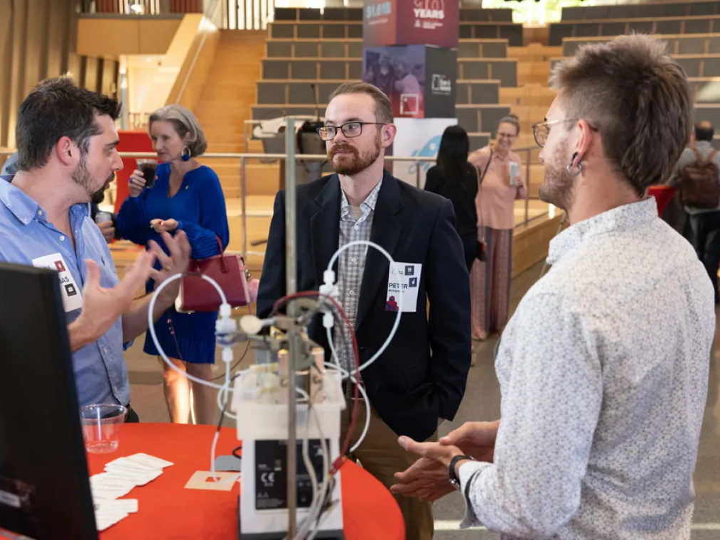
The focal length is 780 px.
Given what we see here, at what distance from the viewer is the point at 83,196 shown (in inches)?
78.3

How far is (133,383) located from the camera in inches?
179

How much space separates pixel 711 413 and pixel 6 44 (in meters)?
10.5

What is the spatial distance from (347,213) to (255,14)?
15.8m

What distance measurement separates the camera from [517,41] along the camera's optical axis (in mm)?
13721

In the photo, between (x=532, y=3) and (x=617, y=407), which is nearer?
(x=617, y=407)

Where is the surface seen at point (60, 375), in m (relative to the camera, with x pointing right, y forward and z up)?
(-0.36, 0.93, -0.13)

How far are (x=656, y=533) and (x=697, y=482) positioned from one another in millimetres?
2322

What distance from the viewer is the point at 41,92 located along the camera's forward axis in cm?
195

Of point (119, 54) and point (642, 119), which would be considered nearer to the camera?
point (642, 119)

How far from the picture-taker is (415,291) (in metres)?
2.06

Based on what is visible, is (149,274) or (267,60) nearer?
(149,274)

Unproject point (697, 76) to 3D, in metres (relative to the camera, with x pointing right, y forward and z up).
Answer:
(4.71, 10.80, 2.70)

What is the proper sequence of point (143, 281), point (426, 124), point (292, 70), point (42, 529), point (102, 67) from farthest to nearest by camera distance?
point (102, 67) → point (292, 70) → point (426, 124) → point (143, 281) → point (42, 529)

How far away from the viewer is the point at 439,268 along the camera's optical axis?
2092 mm

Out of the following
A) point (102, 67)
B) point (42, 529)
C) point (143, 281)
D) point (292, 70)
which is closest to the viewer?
point (42, 529)

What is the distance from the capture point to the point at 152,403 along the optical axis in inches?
164

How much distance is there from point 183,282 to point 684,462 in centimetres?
208

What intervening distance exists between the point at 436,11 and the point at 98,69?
32.7ft

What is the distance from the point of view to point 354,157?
6.91 ft

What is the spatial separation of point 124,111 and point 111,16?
1.70 meters

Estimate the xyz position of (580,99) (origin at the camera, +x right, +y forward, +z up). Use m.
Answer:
(0.33, 1.16, 0.25)

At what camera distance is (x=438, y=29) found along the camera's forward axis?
6.32 m
